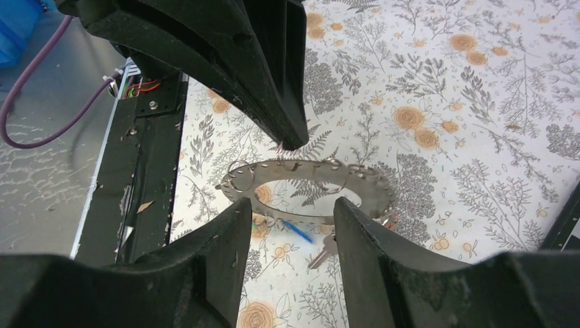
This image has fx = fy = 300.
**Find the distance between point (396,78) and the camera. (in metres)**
0.459

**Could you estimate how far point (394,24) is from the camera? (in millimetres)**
522

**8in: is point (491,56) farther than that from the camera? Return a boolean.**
True

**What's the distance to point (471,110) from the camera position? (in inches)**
16.2

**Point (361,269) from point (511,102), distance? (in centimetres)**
44.5

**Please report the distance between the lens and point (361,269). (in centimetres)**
8.9

